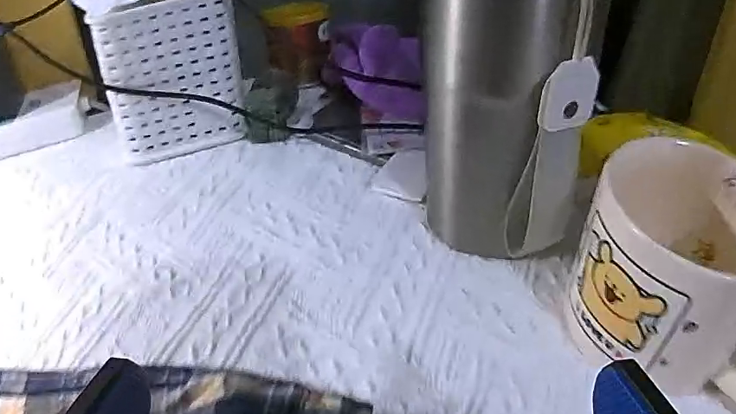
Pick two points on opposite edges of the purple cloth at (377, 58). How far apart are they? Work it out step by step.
Actual size ~ 5.6 cm
Edges: (376, 110), (379, 25)
Size in the image = sqrt((379 - 376)**2 + (110 - 25)**2) = 85 px
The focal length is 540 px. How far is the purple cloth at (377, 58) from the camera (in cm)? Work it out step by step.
Depth = focal length * actual size / size in the image = 540 * 5.6 / 85 = 35.6 cm
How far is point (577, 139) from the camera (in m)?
0.216
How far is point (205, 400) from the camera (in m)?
0.185
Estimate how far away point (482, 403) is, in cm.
21.4
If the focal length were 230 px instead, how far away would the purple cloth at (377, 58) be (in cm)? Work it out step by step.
Depth = focal length * actual size / size in the image = 230 * 5.6 / 85 = 15.2 cm
